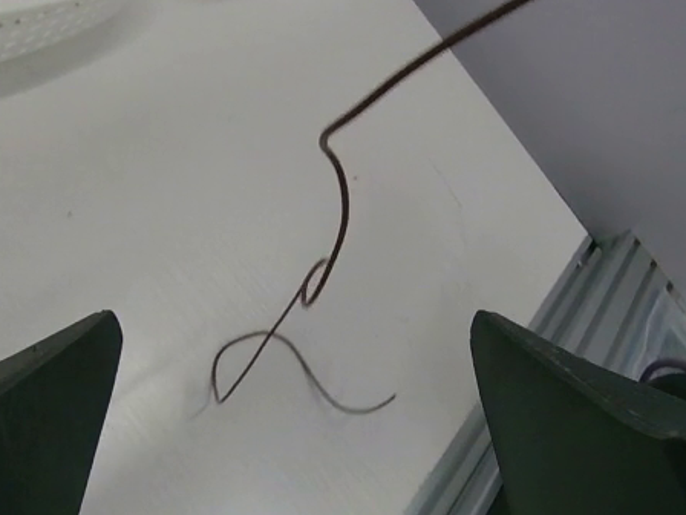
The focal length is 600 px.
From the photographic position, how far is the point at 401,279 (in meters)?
0.444

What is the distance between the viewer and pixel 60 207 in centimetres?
31.5

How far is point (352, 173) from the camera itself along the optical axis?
45.6 cm

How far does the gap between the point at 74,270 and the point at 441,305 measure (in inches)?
10.42

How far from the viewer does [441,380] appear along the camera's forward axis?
0.430 meters

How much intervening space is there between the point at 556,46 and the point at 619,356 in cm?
30.5

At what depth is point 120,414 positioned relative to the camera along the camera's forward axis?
0.966 feet

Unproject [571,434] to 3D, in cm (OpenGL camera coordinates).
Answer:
(3.7, -2.8, -9.9)

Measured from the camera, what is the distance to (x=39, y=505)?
0.333ft

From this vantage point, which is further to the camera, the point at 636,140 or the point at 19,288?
the point at 636,140

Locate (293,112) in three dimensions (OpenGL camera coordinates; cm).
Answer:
(-3.7, 10.7, -44.4)

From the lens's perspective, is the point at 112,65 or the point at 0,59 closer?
the point at 0,59

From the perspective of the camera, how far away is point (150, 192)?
0.351 m

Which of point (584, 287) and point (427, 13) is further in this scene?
point (427, 13)

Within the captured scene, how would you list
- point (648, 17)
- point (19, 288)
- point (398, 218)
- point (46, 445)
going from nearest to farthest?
point (46, 445)
point (19, 288)
point (398, 218)
point (648, 17)

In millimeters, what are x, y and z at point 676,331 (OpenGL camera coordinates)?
(342, -76, -639)

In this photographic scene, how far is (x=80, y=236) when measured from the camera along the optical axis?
12.43 inches

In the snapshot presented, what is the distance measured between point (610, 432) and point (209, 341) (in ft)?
0.906

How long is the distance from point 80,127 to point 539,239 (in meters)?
0.408

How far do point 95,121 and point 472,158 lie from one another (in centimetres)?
33.4

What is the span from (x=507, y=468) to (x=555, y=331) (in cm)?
43.0

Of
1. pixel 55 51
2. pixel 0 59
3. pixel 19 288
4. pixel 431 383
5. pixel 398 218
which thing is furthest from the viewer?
pixel 398 218

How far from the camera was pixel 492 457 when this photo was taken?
0.430m
